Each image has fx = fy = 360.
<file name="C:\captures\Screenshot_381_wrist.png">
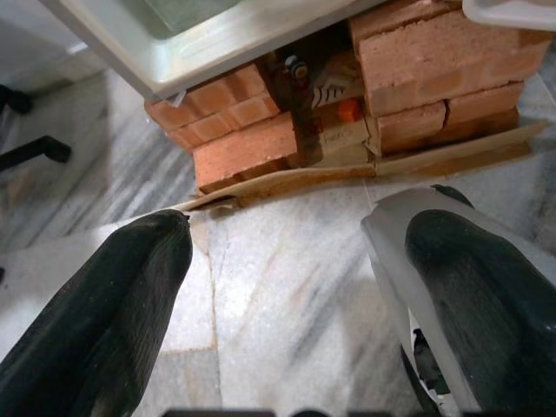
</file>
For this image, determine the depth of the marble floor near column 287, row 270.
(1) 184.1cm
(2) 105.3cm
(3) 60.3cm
(3)
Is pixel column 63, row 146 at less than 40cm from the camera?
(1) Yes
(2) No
(2)
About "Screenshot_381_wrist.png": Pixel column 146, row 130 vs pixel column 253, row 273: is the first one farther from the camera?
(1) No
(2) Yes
(2)
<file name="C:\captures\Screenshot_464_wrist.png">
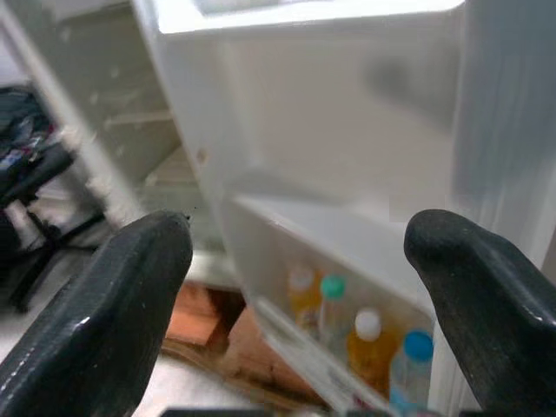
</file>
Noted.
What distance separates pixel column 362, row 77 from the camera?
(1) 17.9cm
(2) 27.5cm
(2)
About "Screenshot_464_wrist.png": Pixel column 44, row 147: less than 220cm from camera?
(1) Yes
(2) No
(1)
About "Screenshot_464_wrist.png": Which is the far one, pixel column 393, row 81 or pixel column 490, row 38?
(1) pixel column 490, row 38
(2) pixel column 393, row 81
(2)
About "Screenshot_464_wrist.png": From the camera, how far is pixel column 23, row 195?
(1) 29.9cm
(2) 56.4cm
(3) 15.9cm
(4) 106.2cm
(4)
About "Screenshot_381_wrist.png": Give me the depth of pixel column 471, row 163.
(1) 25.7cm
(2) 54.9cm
(2)
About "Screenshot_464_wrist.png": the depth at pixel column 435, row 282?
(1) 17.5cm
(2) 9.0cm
(2)
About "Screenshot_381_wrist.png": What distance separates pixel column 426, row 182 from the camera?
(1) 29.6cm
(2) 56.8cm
(2)
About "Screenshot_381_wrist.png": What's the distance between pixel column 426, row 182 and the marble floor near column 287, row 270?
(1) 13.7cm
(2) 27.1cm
(2)
